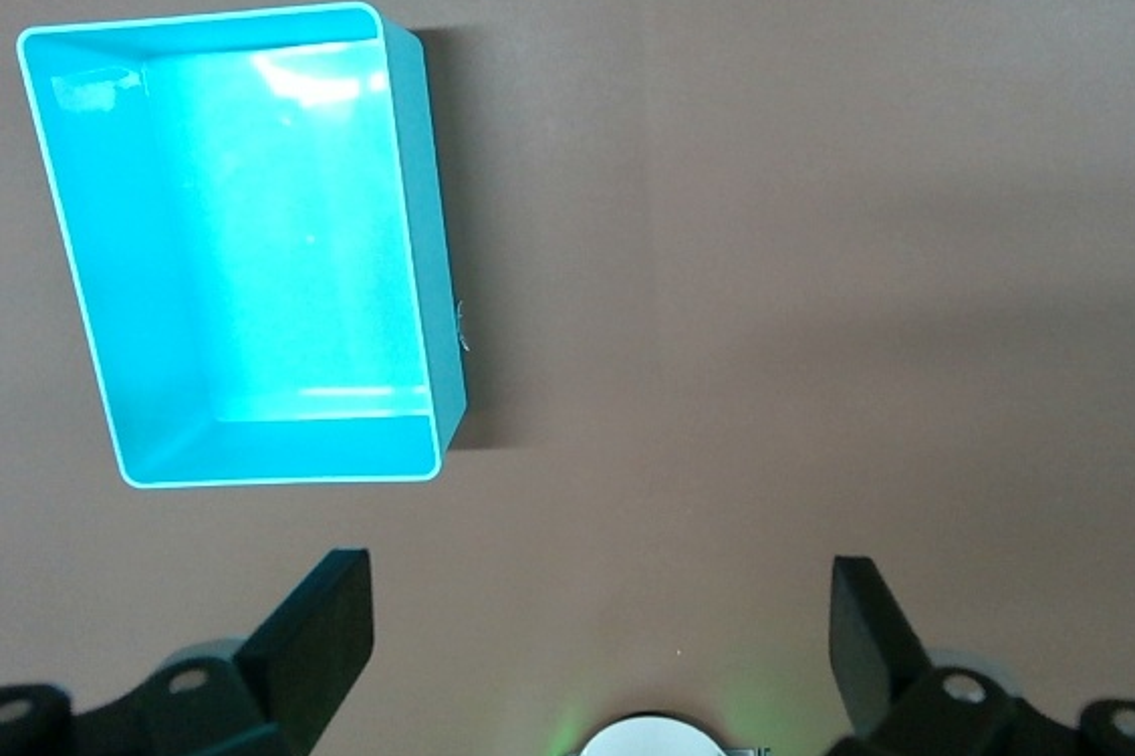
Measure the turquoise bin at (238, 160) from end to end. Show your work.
Physical span ≈ 32.2 cm
Endpoints: (215, 14), (276, 482)
Span in pixels = sqrt((276 - 215)^2 + (482 - 14)^2) = 472 px
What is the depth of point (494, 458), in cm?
65.4
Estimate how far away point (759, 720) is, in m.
0.702
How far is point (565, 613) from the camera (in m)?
0.686
